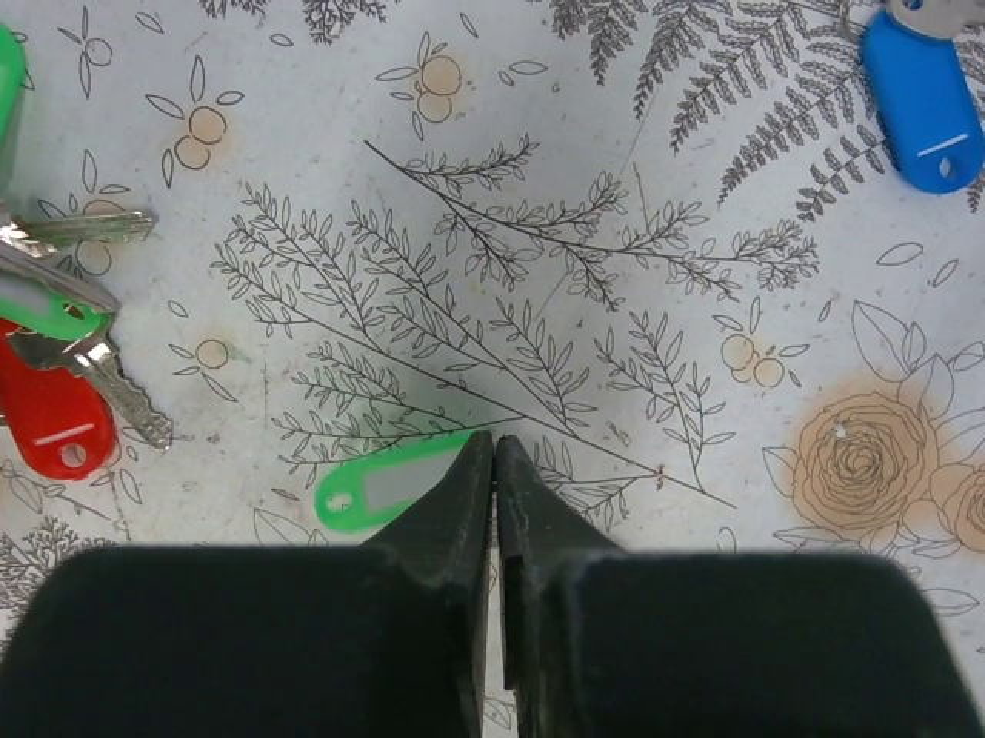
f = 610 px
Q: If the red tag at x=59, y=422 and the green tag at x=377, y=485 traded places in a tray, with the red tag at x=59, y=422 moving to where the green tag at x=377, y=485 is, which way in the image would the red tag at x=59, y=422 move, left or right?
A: Right.
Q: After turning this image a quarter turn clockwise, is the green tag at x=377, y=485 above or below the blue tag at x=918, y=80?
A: Above.
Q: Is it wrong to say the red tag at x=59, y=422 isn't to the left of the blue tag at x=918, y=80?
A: Yes.
